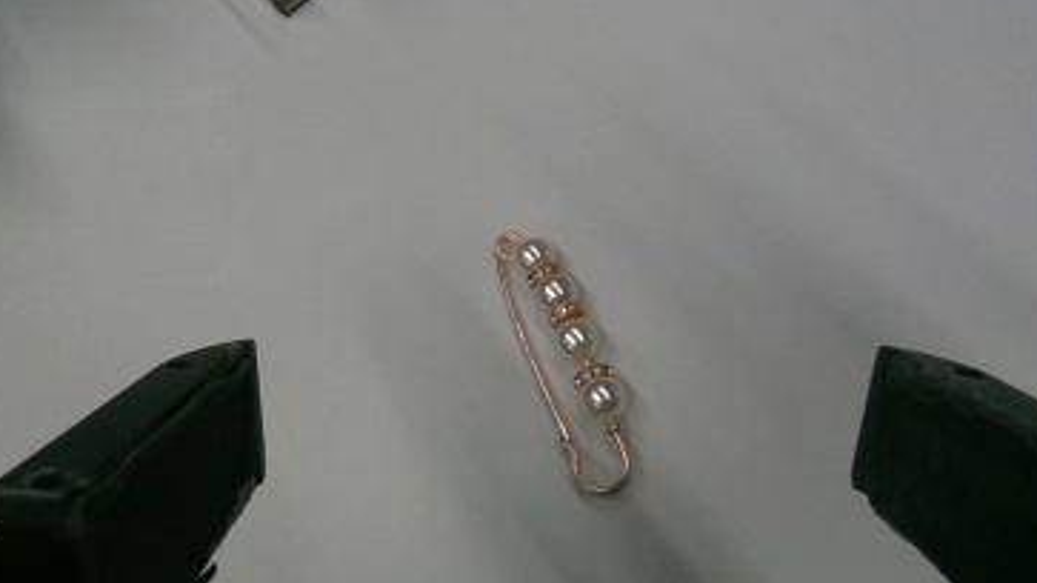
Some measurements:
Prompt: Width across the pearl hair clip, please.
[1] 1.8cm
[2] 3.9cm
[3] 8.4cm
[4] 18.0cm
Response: 1

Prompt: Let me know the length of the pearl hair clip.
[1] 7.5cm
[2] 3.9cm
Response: 1

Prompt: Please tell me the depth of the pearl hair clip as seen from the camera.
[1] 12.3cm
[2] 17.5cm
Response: 2

